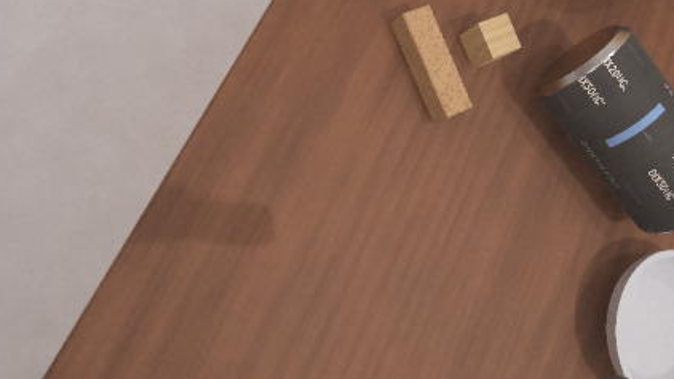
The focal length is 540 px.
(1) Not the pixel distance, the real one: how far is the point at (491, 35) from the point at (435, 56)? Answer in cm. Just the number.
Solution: 3.9
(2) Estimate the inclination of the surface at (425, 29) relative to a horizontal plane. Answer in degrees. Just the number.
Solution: 0
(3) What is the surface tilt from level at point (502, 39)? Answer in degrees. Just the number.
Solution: 0
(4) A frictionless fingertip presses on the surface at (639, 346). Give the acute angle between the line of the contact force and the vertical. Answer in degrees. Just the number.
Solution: 0
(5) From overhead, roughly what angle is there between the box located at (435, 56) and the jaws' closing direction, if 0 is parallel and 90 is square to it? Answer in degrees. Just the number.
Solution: 66
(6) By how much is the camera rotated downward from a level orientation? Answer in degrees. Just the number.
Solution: 73
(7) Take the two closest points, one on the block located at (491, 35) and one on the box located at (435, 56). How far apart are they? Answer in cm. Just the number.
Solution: 2.3
